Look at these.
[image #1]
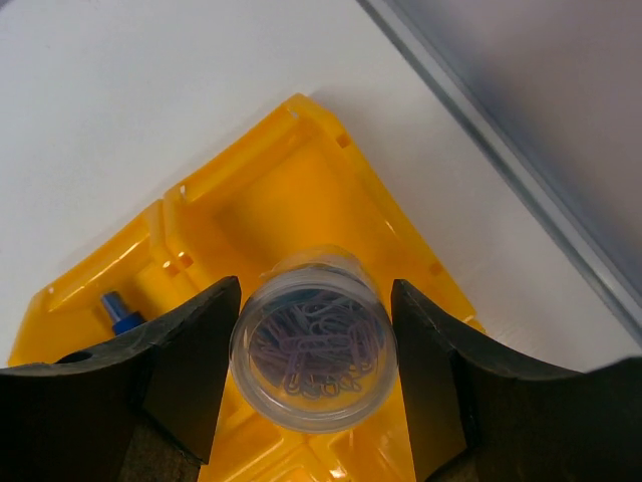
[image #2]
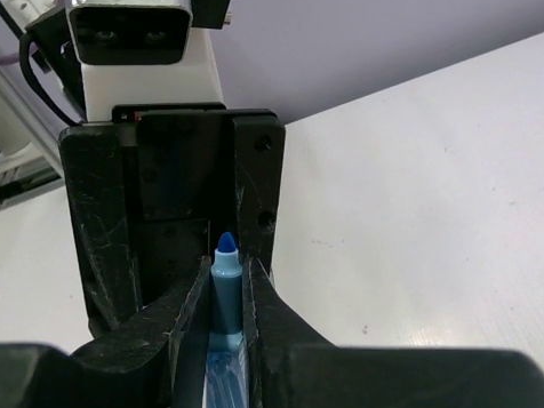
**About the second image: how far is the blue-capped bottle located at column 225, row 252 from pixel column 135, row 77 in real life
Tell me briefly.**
About 9.1 centimeters apart.

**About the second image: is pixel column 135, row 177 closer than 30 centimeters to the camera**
Yes.

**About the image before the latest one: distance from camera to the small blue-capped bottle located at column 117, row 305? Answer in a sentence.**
It's roughly 28.4 centimeters from the lens.

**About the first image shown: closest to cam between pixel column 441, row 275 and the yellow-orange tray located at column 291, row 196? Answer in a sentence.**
Pixel column 441, row 275 is closer.

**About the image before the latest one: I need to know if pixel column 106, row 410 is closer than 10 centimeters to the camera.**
Yes.

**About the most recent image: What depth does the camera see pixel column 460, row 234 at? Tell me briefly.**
Close to 48.7 centimeters.

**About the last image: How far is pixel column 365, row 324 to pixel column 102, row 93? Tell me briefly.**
About 35.4 centimeters.

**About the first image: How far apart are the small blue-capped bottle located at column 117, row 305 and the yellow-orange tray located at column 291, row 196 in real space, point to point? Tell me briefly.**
15.0 centimeters

